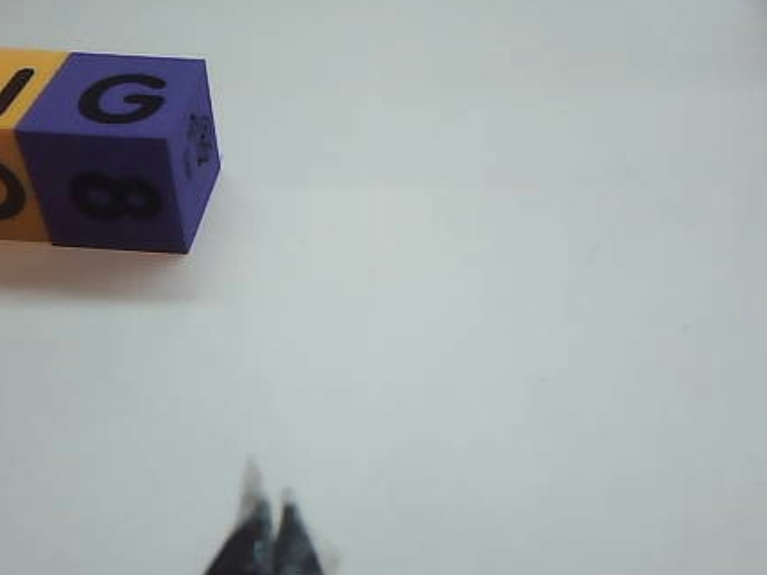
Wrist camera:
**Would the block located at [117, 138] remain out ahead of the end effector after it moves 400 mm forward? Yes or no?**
No.

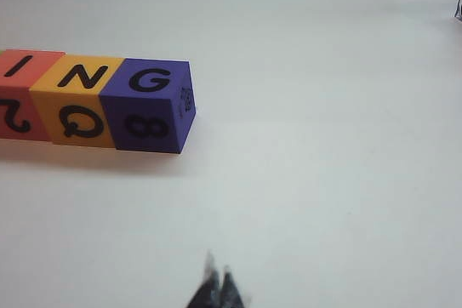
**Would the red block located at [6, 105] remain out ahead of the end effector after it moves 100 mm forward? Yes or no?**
Yes.

